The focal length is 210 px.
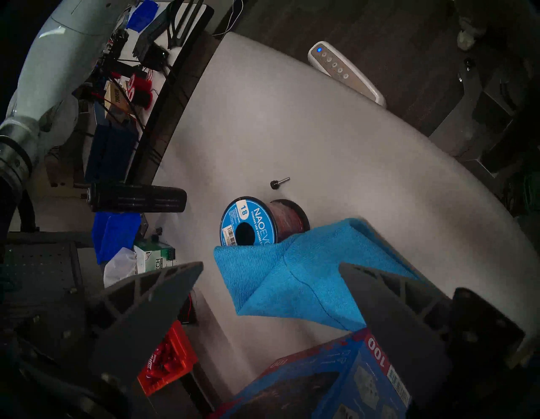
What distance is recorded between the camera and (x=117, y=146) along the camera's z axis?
63.3 cm

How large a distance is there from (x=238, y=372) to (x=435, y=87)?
1.367m

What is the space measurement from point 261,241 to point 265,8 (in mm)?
2118

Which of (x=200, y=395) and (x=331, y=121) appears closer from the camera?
(x=331, y=121)

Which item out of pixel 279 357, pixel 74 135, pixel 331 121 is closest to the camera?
pixel 331 121

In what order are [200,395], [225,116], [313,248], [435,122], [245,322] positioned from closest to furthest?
[313,248] → [245,322] → [225,116] → [200,395] → [435,122]

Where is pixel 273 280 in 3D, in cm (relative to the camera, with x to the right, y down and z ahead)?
(0.5, 8.1, 23.2)

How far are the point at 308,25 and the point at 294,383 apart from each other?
5.923 ft

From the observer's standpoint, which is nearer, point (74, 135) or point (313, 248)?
point (313, 248)

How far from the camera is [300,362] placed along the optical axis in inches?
10.01

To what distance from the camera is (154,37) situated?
66.1 cm

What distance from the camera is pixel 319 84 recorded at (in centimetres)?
29.3

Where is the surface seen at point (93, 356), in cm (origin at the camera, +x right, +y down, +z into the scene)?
(-4.9, 4.1, 4.4)

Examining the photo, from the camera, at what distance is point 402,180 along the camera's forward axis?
23.0 cm

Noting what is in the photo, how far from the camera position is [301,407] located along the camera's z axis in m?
0.144

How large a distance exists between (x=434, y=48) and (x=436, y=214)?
1.229 metres

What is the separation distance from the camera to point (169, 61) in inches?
22.18

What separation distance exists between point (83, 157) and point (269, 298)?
0.866 m

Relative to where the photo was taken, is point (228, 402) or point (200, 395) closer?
point (228, 402)

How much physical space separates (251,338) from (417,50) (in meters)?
1.439

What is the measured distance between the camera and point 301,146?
30.9cm

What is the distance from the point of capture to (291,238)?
237 millimetres

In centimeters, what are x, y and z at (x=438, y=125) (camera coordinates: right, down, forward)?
(80.3, -40.2, 84.4)
